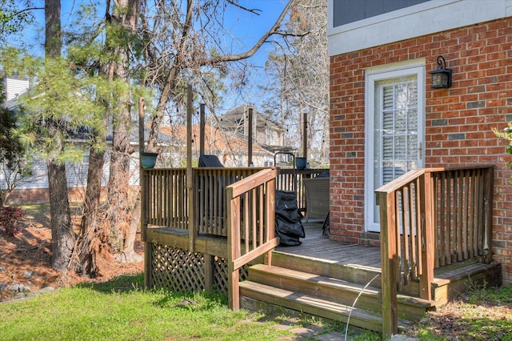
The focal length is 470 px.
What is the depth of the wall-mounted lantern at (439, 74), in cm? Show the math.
Edge pixels: (440, 55), (441, 88)
True size ≈ 36.2 cm
Apparent size = √((441 - 440)² + (88 - 55)²) = 33 px
Depth = focal length × true size / apparent size = 470 × 36.2 / 33 = 515.6 cm
